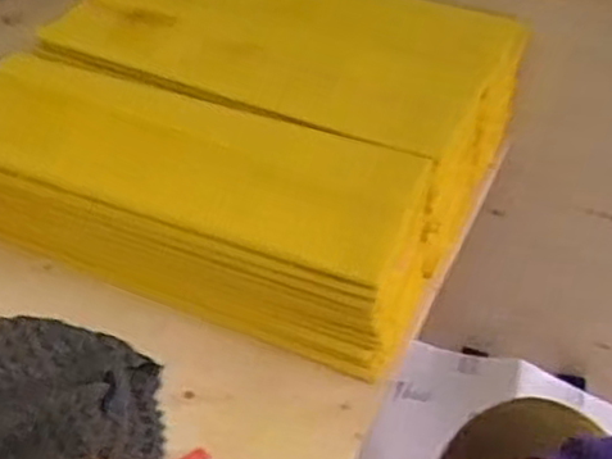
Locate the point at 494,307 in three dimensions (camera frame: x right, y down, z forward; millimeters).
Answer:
(217, 92, 1055)

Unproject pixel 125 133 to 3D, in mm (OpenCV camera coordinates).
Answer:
(-140, -73, 647)

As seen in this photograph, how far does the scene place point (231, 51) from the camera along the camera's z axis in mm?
751

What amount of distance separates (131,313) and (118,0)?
1.068ft

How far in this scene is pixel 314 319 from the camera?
618mm

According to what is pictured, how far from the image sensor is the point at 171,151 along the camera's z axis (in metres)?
0.640

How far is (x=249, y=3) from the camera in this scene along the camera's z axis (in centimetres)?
77.8

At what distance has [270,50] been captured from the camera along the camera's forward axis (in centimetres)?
75.6

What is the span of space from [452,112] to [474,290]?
319 mm

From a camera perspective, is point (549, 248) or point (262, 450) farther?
point (549, 248)

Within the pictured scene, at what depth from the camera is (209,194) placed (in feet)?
2.098

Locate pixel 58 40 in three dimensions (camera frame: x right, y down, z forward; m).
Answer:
(-0.220, -0.168, 0.740)

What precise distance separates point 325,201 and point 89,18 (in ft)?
0.969

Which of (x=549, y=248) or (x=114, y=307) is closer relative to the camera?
(x=114, y=307)

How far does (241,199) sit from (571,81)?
419 millimetres

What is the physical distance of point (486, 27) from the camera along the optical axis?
2.746ft

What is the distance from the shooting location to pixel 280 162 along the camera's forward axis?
651 millimetres

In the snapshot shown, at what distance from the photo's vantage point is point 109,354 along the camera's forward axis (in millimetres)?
576

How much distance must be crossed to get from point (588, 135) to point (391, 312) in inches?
16.31

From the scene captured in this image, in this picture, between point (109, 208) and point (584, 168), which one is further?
point (584, 168)

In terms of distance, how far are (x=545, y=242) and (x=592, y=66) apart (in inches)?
8.27

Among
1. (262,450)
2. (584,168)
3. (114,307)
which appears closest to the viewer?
(262,450)

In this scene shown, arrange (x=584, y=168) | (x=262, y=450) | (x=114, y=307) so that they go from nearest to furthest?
(x=262, y=450) < (x=114, y=307) < (x=584, y=168)
